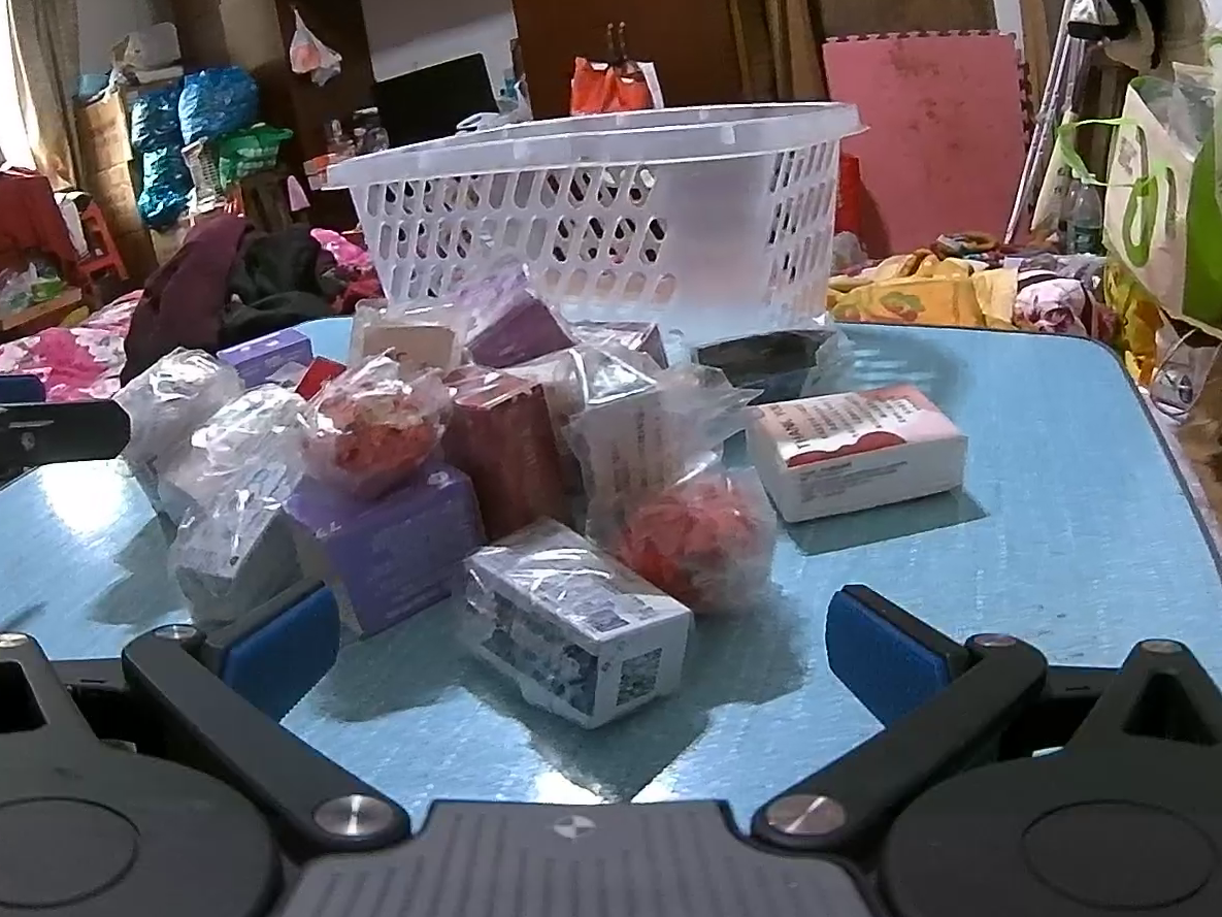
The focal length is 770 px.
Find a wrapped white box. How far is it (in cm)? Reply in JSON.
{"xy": [575, 634], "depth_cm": 18.0}
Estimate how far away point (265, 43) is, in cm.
297.6
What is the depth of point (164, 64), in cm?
315.5
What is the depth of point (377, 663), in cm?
21.9
